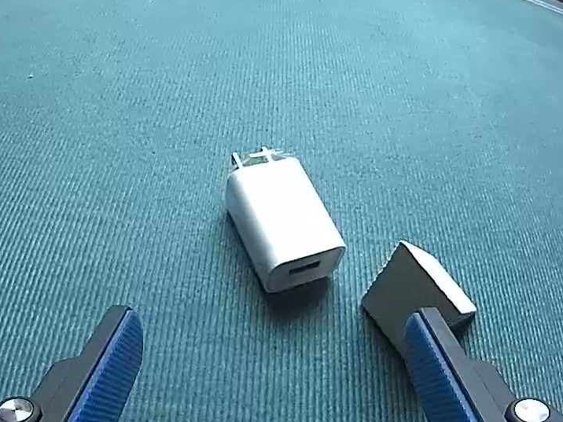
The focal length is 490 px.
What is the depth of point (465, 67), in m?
0.305
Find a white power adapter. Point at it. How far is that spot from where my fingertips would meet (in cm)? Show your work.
Where the fingertips would meet: at (268, 311), depth ≈ 13.1 cm
White power adapter: at (292, 243), depth ≈ 15.8 cm
Ahead = object depth - fingertip depth = 15.8 - 13.1 = 2.7 cm
Right of the fingertips ≈ 0.8 cm
Down from the fingertips ≈ -1.6 cm
Distance = √(ahead² + right² + down²) = √(2.7² + 0.8² + (-1.6)²) = 3.2 cm
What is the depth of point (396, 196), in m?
0.210
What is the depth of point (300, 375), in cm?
14.9
